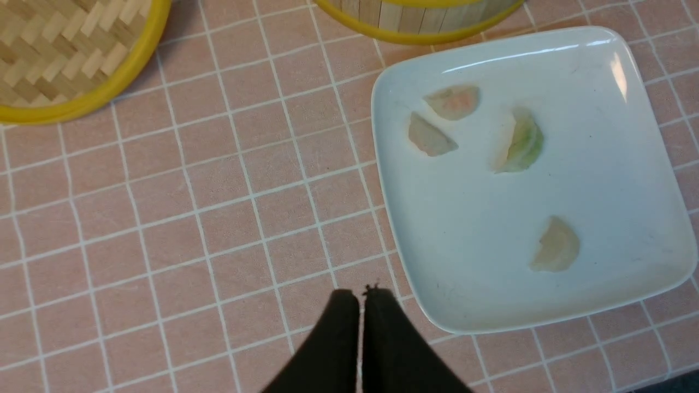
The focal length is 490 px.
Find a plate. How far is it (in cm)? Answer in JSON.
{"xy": [469, 214], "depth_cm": 41.2}
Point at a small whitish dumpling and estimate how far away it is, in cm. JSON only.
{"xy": [433, 142], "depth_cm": 41.9}
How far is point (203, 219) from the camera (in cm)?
41.1
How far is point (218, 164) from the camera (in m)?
0.420
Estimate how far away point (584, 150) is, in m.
0.425
